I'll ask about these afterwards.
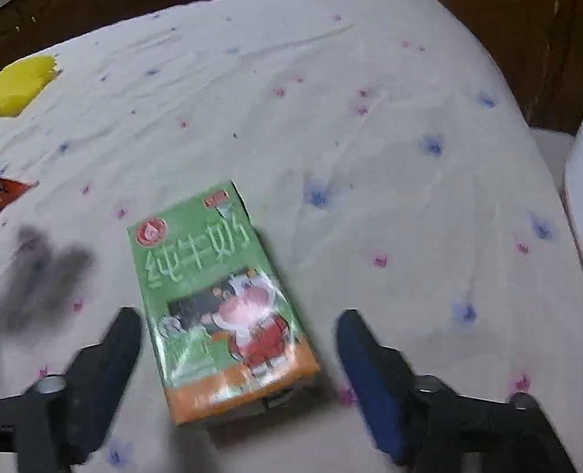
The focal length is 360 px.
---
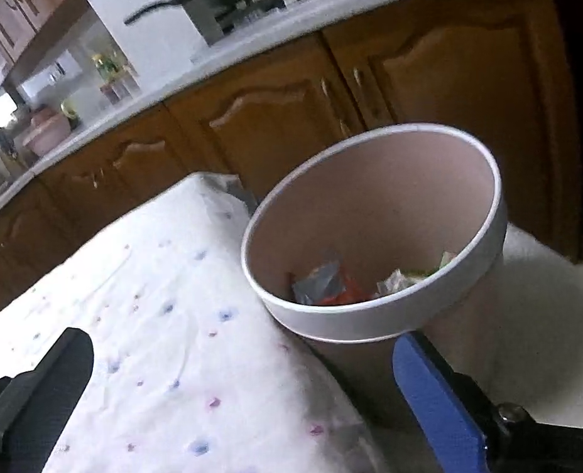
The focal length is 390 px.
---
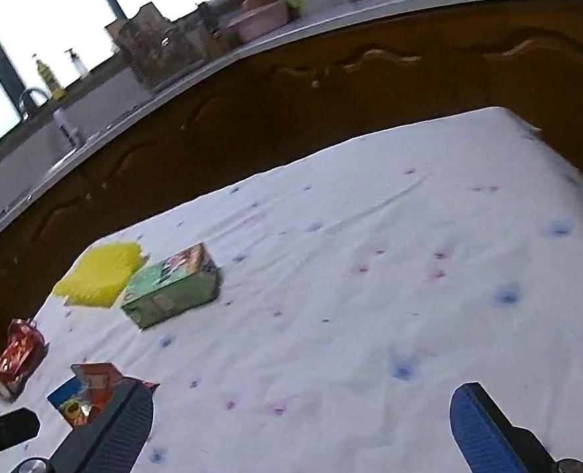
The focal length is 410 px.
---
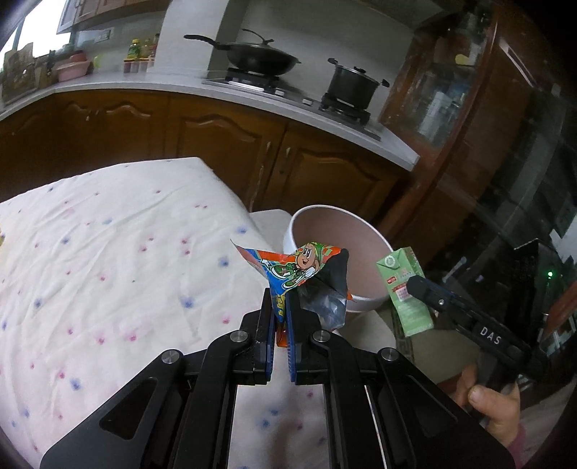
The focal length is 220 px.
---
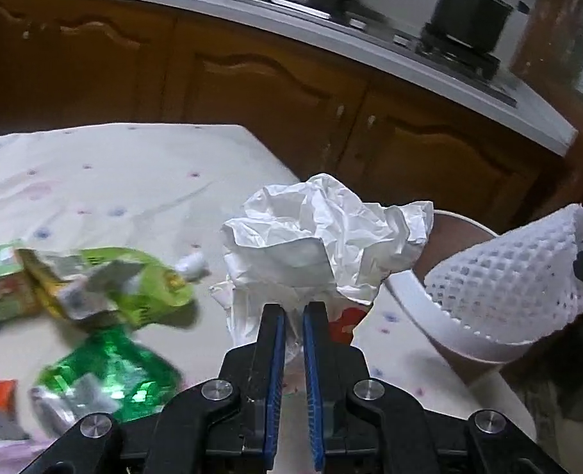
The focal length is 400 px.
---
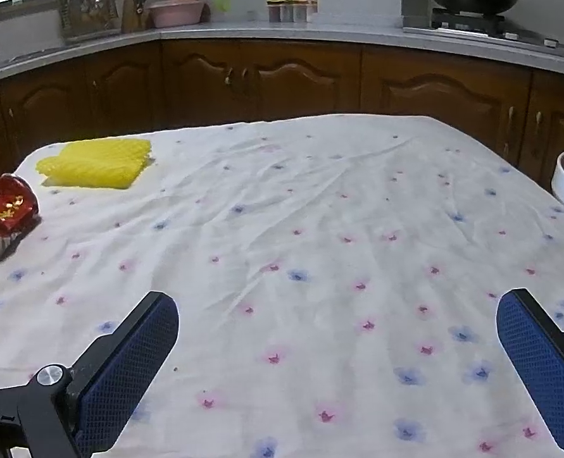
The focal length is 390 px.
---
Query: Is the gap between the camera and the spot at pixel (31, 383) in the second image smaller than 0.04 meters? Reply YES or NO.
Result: NO
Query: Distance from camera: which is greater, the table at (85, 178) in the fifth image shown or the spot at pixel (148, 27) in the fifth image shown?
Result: Between the spot at pixel (148, 27) in the fifth image shown and the table at (85, 178) in the fifth image shown, the one that lies farther from the camera is the spot at pixel (148, 27) in the fifth image shown.
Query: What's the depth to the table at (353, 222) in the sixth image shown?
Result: The table at (353, 222) in the sixth image shown has a depth from the camera of 0.326 meters.
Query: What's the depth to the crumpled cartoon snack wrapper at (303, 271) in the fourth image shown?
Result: The distance between the lens and the crumpled cartoon snack wrapper at (303, 271) in the fourth image shown is 0.114 meters.
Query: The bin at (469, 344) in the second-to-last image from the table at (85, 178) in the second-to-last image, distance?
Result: The estimated distance from the table at (85, 178) in the second-to-last image to the bin at (469, 344) in the second-to-last image is 0.390 meters.
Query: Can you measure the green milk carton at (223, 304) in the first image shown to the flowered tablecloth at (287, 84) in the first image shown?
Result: The flowered tablecloth at (287, 84) in the first image shown lies at a distance from the green milk carton at (223, 304) in the first image shown of about 0.170 meters.
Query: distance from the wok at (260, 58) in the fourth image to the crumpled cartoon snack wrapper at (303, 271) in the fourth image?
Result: The real-world distance between the wok at (260, 58) in the fourth image and the crumpled cartoon snack wrapper at (303, 271) in the fourth image is approximately 0.918 meters.
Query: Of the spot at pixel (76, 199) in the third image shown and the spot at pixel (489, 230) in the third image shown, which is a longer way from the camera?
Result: Looking at the spot at pixel (76, 199) in the third image shown and the spot at pixel (489, 230) in the third image shown, the one further back is the spot at pixel (76, 199) in the third image shown.
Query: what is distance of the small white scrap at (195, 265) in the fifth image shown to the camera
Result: Looking through the camera, the small white scrap at (195, 265) in the fifth image shown is about 0.296 meters away.
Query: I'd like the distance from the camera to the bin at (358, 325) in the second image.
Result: In camera coordinates, the bin at (358, 325) in the second image has a depth of 0.206 meters.
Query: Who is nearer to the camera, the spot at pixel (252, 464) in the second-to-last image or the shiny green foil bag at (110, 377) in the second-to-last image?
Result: Weighing the spot at pixel (252, 464) in the second-to-last image against the shiny green foil bag at (110, 377) in the second-to-last image for camera distance, the nearer is the spot at pixel (252, 464) in the second-to-last image.
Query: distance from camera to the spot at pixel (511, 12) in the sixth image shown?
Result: From where the picture was taken, the spot at pixel (511, 12) in the sixth image shown is about 1.023 meters away.
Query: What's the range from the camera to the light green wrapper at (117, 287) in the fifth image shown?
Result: In camera coordinates, the light green wrapper at (117, 287) in the fifth image shown has a depth of 0.240 meters.
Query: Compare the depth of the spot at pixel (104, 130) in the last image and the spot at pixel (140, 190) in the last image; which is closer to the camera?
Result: Depth-wise, of the spot at pixel (104, 130) in the last image and the spot at pixel (140, 190) in the last image, the nearer is the spot at pixel (140, 190) in the last image.
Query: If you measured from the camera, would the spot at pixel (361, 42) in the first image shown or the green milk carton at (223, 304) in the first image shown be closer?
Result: In the comparison between the spot at pixel (361, 42) in the first image shown and the green milk carton at (223, 304) in the first image shown, the closer to the camera is the green milk carton at (223, 304) in the first image shown.
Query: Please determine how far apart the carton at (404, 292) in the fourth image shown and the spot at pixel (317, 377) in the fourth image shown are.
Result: The Euclidean distance from the carton at (404, 292) in the fourth image shown to the spot at pixel (317, 377) in the fourth image shown measures 0.153 meters.
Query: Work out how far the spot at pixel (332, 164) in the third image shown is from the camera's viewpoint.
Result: The spot at pixel (332, 164) in the third image shown lies at roughly 0.434 meters from the camera.
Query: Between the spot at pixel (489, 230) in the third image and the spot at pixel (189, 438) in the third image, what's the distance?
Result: Going straight from the spot at pixel (489, 230) in the third image to the spot at pixel (189, 438) in the third image covers 0.231 meters.
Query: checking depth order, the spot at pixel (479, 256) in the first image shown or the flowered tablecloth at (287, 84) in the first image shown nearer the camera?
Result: Of the spot at pixel (479, 256) in the first image shown and the flowered tablecloth at (287, 84) in the first image shown, the one in front from the camera's view is the spot at pixel (479, 256) in the first image shown.
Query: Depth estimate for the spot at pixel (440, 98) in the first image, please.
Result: Measured from the camera, the spot at pixel (440, 98) in the first image is 0.199 meters away.
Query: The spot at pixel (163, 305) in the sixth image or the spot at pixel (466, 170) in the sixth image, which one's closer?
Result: In the depth comparison of the spot at pixel (466, 170) in the sixth image and the spot at pixel (163, 305) in the sixth image, the closer one is the spot at pixel (163, 305) in the sixth image.
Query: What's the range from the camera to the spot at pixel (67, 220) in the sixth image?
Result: The scene depth at the spot at pixel (67, 220) in the sixth image is 0.347 meters.
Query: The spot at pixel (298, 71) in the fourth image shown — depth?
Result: The spot at pixel (298, 71) in the fourth image shown sits 0.926 meters from the camera.
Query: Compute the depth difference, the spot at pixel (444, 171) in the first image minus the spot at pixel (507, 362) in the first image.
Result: Along the optical axis, the spot at pixel (444, 171) in the first image is offset behind the spot at pixel (507, 362) in the first image by 0.055 meters.
